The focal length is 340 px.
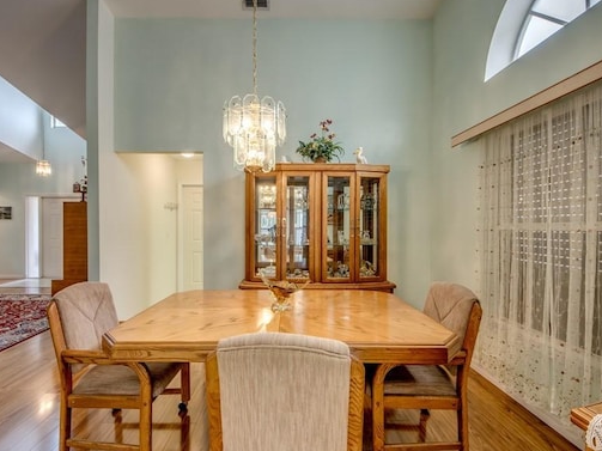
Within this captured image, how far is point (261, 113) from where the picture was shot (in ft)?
6.71

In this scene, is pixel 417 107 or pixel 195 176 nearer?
pixel 417 107

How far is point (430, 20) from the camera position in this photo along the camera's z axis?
11.8 feet

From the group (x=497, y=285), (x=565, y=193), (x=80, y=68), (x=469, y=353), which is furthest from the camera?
(x=80, y=68)

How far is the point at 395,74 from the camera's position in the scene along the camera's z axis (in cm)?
361

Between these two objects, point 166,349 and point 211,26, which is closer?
point 166,349

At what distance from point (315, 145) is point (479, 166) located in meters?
1.39

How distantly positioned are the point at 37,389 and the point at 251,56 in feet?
11.4

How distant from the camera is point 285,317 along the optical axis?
1.72 meters

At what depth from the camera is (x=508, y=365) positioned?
2372 mm

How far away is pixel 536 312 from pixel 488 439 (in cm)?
79

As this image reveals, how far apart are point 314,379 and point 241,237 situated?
2.65 m

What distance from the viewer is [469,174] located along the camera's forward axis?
288 centimetres

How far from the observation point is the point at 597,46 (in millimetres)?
1750

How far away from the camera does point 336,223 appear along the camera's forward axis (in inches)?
128

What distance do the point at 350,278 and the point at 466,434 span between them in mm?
1690

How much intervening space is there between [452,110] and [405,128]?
52cm

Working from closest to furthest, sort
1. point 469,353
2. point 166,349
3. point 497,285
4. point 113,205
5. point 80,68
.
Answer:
1. point 166,349
2. point 469,353
3. point 497,285
4. point 113,205
5. point 80,68

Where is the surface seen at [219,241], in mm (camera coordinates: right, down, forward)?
(-867, 165, 3497)

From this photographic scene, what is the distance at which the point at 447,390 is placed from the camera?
163cm

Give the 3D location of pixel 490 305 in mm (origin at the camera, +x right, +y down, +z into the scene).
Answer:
(1378, 590, 2564)

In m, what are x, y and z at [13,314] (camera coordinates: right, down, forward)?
(-3.82, 1.18, 4.22)

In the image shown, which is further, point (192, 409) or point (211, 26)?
point (211, 26)
